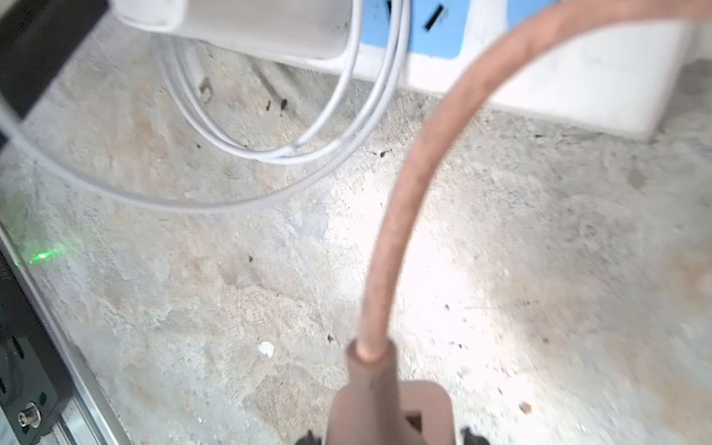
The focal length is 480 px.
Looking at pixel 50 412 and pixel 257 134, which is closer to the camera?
pixel 257 134

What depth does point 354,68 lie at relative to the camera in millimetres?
147

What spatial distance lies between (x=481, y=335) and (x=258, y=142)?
0.120m

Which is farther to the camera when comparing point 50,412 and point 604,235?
point 50,412

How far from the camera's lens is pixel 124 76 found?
25.2cm

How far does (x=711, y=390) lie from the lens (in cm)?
13.3

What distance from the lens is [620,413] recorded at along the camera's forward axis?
14.8cm

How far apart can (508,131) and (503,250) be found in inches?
1.48

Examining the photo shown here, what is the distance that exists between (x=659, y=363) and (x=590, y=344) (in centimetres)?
2.0

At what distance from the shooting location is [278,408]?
0.230 metres

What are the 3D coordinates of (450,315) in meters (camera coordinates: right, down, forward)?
(0.035, 0.032, 0.174)

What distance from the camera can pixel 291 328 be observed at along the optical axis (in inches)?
8.55

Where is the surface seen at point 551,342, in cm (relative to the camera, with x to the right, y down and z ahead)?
(6.6, 3.7, 15.6)

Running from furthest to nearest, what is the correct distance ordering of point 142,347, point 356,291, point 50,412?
point 50,412, point 142,347, point 356,291

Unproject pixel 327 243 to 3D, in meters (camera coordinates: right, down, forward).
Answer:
(-0.011, 0.008, 0.199)

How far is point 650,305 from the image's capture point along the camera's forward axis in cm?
13.8

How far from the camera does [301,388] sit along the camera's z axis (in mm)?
220

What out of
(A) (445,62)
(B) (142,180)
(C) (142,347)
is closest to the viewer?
(A) (445,62)

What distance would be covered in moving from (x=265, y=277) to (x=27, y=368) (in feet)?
0.666

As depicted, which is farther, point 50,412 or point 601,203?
point 50,412

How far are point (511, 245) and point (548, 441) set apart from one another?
64 millimetres

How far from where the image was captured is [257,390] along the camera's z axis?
0.235 meters
